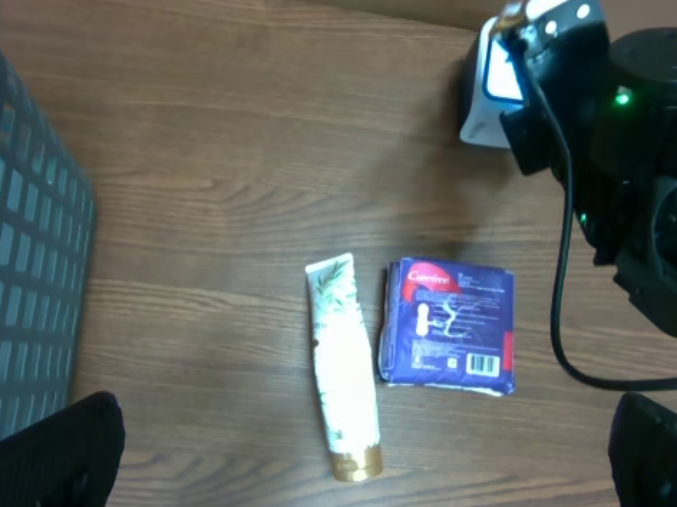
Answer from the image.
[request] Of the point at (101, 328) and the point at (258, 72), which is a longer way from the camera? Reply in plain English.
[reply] Probably the point at (258, 72).
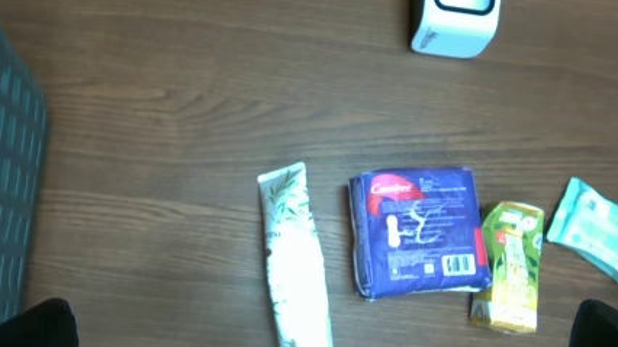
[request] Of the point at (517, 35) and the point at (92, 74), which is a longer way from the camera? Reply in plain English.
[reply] Probably the point at (517, 35).
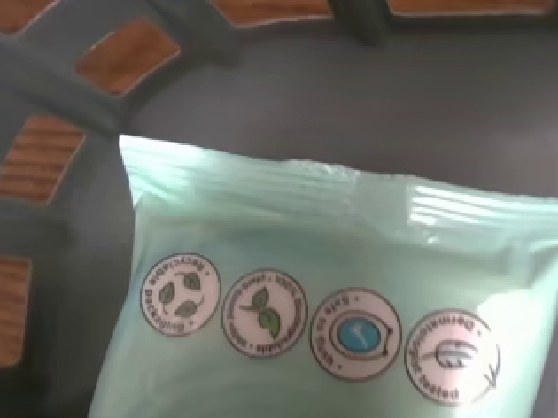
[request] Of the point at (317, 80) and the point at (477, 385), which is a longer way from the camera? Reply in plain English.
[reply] Probably the point at (317, 80).
